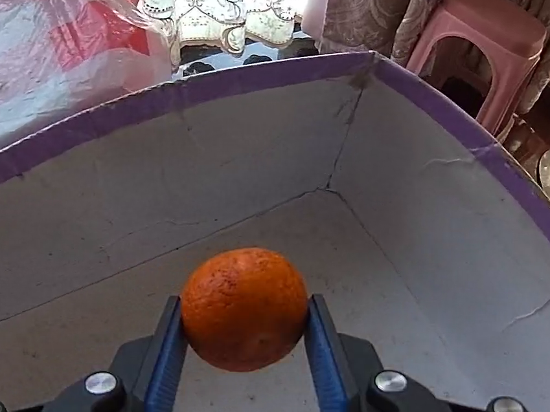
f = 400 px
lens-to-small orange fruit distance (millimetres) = 103
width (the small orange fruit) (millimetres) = 35
